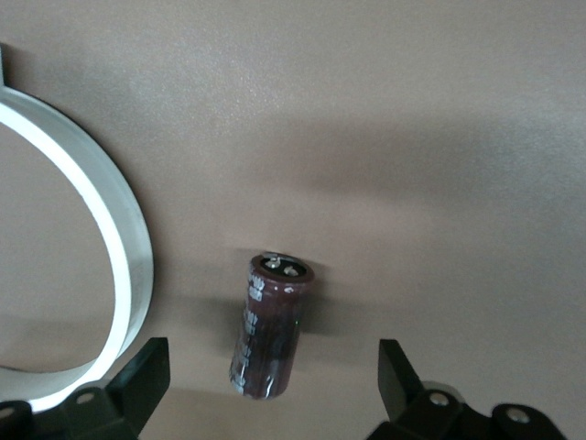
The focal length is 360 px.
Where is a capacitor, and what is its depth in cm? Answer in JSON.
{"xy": [279, 279], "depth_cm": 14.9}
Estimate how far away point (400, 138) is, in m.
0.153
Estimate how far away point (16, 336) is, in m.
0.198
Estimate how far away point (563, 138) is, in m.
0.147
